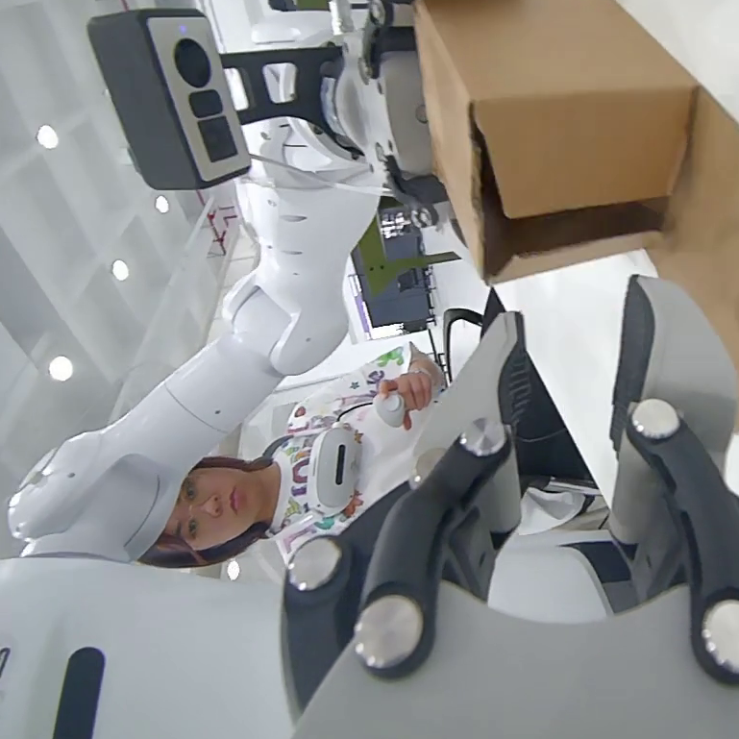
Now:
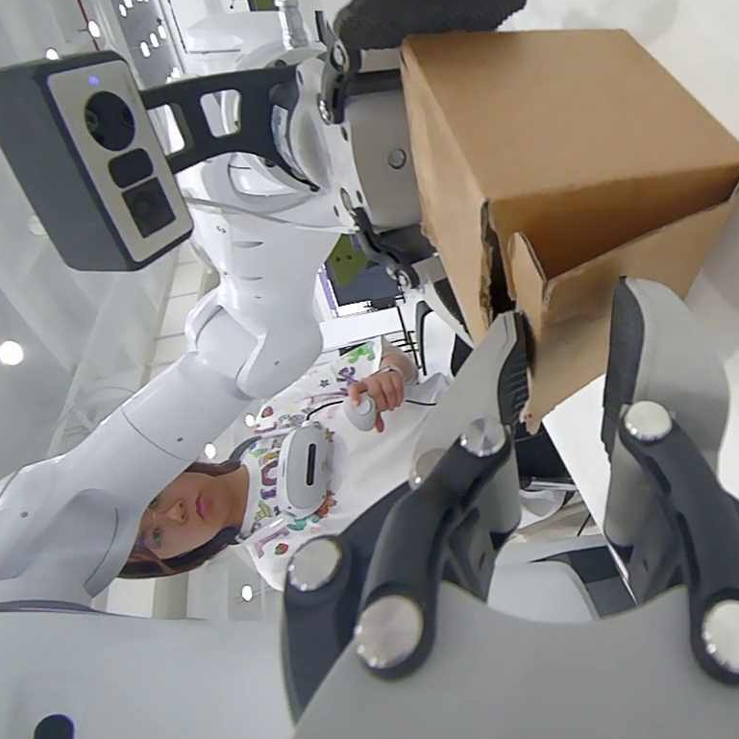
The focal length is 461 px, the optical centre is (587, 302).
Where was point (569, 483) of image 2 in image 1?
[591, 487]
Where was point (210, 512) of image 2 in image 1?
[243, 507]
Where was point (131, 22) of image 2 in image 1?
hidden
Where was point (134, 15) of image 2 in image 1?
hidden
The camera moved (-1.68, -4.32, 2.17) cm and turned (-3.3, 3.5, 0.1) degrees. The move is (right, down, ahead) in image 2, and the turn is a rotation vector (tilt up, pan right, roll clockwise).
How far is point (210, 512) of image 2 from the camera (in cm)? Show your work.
Same point in image 1: (243, 507)
Lens distortion: too large to triangulate
Depth ~ 71.1 cm
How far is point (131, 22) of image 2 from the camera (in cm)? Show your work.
Same point in image 1: hidden, so can't triangulate
Depth ~ 437.2 cm
